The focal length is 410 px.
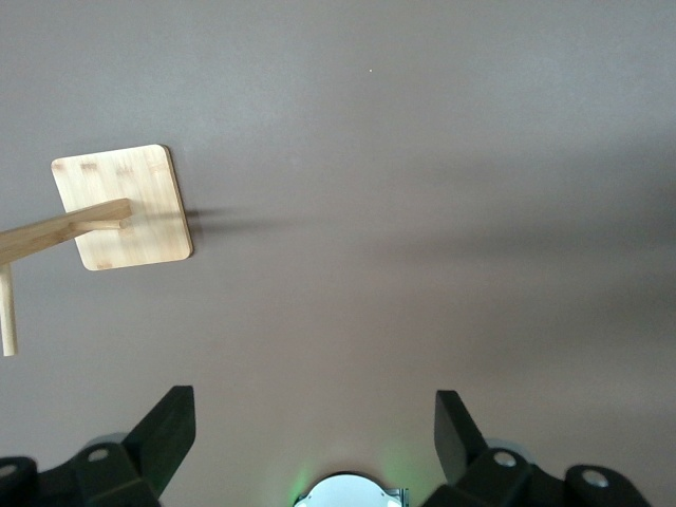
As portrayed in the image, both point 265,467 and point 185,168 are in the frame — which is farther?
point 265,467

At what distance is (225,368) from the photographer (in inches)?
25.40

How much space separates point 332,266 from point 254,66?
284 millimetres

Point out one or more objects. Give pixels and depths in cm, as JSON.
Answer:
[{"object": "wooden stand", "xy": [120, 207], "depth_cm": 53.4}]

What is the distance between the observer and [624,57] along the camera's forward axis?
1.661 feet

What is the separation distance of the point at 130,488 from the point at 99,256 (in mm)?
584

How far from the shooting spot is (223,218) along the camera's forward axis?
574 mm

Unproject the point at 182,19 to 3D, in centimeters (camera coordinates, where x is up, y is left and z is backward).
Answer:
(29.5, 19.7, -50.2)

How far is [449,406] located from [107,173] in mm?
566

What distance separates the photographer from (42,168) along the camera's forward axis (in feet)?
1.83

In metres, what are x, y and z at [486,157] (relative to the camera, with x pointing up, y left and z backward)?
(0.134, -0.194, -0.544)

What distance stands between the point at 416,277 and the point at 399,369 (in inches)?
6.06

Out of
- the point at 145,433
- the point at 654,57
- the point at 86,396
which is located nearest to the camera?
the point at 145,433

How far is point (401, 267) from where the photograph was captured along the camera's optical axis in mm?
591

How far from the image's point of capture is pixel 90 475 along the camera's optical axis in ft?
0.32

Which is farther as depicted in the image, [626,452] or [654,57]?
[626,452]

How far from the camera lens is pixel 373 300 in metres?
0.61

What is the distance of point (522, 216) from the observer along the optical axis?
566 millimetres
